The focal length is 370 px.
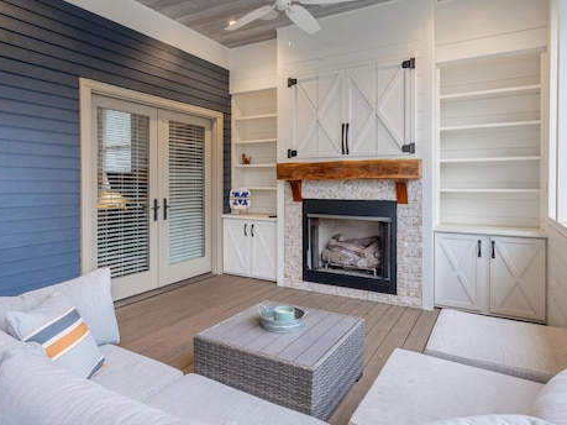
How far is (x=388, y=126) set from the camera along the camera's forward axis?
4023 mm

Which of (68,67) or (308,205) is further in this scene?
(308,205)

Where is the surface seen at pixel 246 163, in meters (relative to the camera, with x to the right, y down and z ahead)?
(-0.56, -0.74, 5.55)

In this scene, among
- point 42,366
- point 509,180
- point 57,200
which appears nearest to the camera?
point 42,366

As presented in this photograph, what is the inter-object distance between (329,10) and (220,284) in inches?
142

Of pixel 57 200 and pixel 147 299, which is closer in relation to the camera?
pixel 57 200

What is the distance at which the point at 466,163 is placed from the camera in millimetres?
4194

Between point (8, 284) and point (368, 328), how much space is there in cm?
314

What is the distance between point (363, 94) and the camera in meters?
4.14

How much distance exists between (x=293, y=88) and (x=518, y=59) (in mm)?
2458

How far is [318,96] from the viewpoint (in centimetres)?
440

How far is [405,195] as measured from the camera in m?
3.99

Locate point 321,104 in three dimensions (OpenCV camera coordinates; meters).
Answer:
(0.46, -1.30, 4.38)

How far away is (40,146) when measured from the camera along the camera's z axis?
3.25 meters

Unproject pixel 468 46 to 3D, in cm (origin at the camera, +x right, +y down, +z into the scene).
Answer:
(194, -175, 383)

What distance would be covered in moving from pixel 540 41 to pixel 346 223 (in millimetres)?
2727

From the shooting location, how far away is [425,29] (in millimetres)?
3832

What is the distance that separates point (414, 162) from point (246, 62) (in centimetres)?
290

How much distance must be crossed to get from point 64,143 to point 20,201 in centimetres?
66

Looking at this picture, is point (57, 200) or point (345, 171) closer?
point (57, 200)

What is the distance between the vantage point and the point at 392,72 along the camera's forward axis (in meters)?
3.98

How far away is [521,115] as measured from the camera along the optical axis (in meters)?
3.93

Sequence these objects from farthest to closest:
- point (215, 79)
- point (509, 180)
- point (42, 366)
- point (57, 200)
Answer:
point (215, 79) > point (509, 180) > point (57, 200) > point (42, 366)
